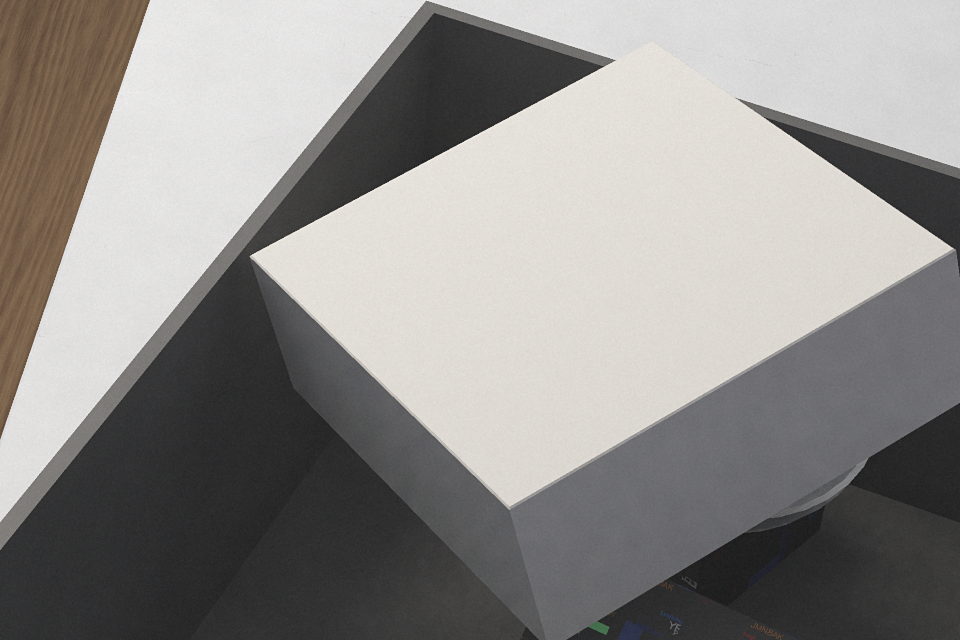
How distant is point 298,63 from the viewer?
1776mm

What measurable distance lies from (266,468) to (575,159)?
0.821 feet

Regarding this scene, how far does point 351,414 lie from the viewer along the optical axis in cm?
127.1

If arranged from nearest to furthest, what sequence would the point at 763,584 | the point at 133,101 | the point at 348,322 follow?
the point at 348,322
the point at 763,584
the point at 133,101

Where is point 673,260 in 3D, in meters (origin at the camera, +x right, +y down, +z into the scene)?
(0.083, -0.026, 1.224)

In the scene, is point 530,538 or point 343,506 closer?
point 530,538

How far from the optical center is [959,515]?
4.937 feet

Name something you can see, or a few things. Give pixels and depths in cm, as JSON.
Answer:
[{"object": "box", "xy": [614, 334], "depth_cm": 119.4}]

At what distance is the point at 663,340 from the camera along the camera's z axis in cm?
118.4

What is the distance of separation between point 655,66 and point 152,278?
0.39 meters

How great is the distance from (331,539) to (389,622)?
64 mm

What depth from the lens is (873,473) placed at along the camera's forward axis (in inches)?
59.52

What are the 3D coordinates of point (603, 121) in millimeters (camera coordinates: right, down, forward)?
(57, -92, 1315)

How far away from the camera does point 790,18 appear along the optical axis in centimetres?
185.5

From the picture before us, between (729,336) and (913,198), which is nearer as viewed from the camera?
(729,336)

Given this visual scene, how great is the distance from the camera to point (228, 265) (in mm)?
1286

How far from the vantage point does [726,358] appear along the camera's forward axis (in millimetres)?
1167

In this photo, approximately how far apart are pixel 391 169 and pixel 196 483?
0.22 meters
